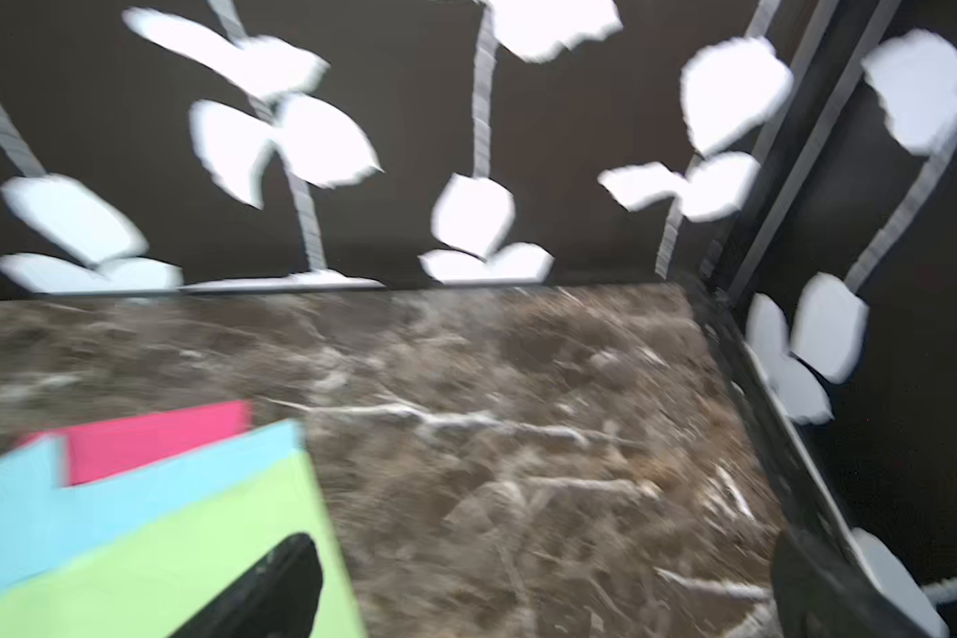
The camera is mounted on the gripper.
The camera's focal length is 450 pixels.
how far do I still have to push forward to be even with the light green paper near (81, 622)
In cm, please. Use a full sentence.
The remaining forward travel before the fingers are even with the light green paper is 9.8 centimetres.
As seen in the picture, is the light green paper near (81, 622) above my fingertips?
No.
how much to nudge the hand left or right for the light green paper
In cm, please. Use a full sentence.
The left/right displacement of the light green paper relative to the tool tip is 28.1 centimetres left.
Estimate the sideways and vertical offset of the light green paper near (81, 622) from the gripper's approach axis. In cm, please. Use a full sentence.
To line the gripper up with the light green paper near (81, 622) in its own frame, it should move 28.1 centimetres left and 20.3 centimetres down.
